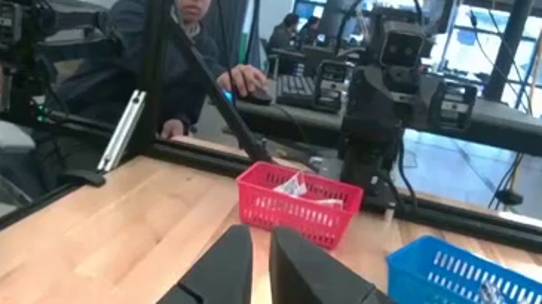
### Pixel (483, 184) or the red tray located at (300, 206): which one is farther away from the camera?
pixel (483, 184)

